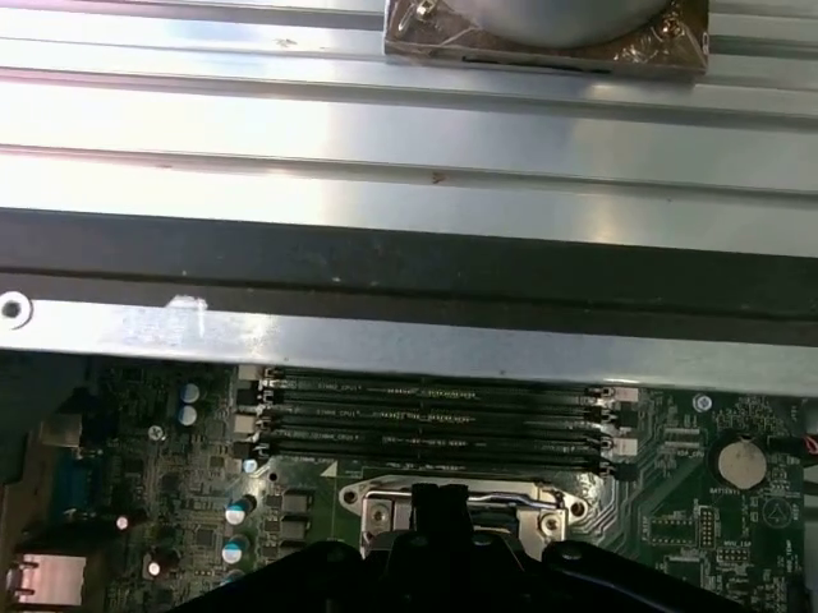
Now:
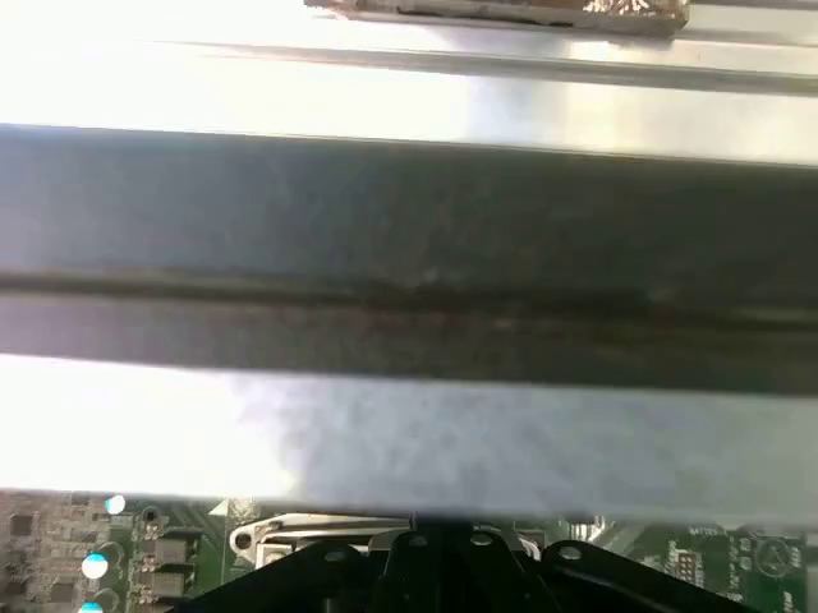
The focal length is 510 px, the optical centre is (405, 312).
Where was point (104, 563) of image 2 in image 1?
[242, 513]
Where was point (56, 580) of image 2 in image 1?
[199, 527]
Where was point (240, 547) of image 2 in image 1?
[348, 502]
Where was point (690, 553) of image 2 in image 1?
[710, 508]
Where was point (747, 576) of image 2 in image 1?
[755, 527]
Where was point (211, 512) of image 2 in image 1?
[322, 474]
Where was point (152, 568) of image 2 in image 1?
[277, 518]
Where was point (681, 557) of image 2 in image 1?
[703, 511]
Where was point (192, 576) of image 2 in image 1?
[308, 525]
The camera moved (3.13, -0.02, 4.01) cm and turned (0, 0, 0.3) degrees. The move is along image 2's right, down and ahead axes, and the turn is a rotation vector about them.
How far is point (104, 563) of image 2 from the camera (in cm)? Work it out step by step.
Same point in image 1: (242, 513)
Lens distortion: small
With the camera's turn undone = (242, 513) rotated by (0, 0, -0.3) degrees = (243, 514)
Shift in x = 243 − 104 = 139 px
Pixels from centre = 243 − 405 = -162 px
Depth = (focal length × move right − pixels from centre × move ahead) / shift = (510 × 3.13 − (-162) × 4.01) / 139 = (1596.3 − (-649.62)) / 139 = 2245.92 / 139 = 16.2 cm
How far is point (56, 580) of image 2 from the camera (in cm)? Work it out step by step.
Same point in image 1: (199, 527)
Lens distortion: small
With the camera's turn undone = (199, 527) rotated by (0, 0, -0.3) degrees = (200, 528)
Shift in x = 200 − 56 = 144 px
Pixels from centre = 200 − 405 = -205 px
Depth = (focal length × move right − pixels from centre × move ahead) / shift = (510 × 3.13 − (-205) × 4.01) / 144 = (1596.3 − (-822.05)) / 144 = 2418.35 / 144 = 16.8 cm
